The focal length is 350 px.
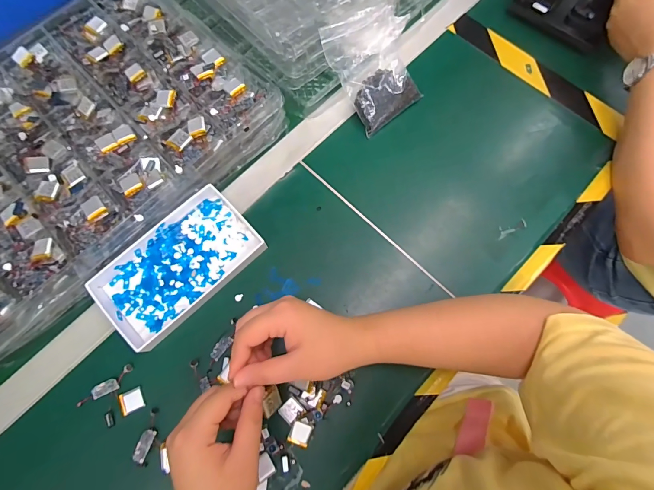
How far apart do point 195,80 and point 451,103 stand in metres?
0.333

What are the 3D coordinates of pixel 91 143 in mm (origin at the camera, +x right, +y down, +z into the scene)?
(-277, -119, 408)

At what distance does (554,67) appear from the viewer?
50.1 cm

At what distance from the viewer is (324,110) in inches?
18.39

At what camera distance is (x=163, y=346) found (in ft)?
1.261

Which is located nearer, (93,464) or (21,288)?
(21,288)

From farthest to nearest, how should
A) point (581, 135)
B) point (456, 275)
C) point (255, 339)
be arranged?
1. point (581, 135)
2. point (456, 275)
3. point (255, 339)

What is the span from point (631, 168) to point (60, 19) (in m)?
0.729

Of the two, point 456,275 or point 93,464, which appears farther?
point 93,464

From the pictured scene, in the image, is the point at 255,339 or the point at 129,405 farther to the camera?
the point at 129,405

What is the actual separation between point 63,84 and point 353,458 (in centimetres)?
55.5

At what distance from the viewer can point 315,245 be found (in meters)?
0.414

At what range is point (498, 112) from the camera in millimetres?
462

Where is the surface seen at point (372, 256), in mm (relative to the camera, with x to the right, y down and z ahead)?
(54, 13, 411)

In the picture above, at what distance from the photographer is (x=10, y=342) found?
368 mm

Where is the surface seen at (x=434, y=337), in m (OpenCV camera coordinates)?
(0.098, 0.084, 0.316)

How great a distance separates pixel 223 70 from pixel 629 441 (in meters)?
0.501

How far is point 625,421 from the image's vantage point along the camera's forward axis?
0.672 ft

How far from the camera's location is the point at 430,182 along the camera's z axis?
1.444ft

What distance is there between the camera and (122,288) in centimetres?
40.2

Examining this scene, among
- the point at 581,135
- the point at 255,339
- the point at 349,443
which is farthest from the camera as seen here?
the point at 581,135

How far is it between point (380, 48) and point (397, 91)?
2.54 inches

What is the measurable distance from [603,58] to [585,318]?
14.65 inches
